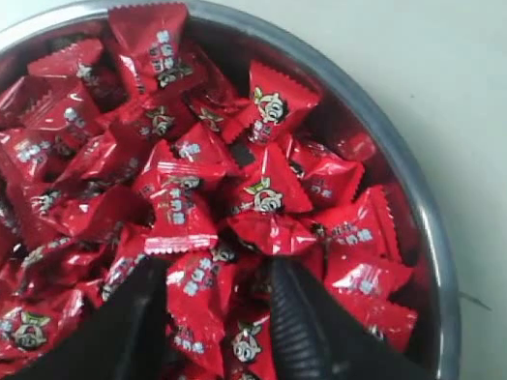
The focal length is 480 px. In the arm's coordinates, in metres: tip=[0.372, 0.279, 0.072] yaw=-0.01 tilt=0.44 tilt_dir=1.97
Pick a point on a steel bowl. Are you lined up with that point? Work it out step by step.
Steel bowl: at (346, 122)
Spot straight below the gripper: (246, 253)
Offset right in the picture ~ 0.036 m
Offset up in the picture ~ 0.050 m
Picture right, in the arm's axes = (cos(yaw), sin(yaw)) = (cos(-0.01), sin(-0.01)) = (1.000, -0.010)
Picture up, in the arm's axes = (-sin(yaw), cos(yaw)) = (0.010, 1.000)
Move = offset right * picture right + offset up * picture up = 0.036 * (1.000, -0.010) + 0.050 * (0.010, 1.000) = (0.036, 0.050) m
New position = tip + move = (0.372, 0.279) + (0.036, 0.050) = (0.408, 0.329) m
Distance to move = sqrt(0.036**2 + 0.050**2) = 0.062 m
Lined up (within 0.02 m)? 0.062 >= 0.02, so no
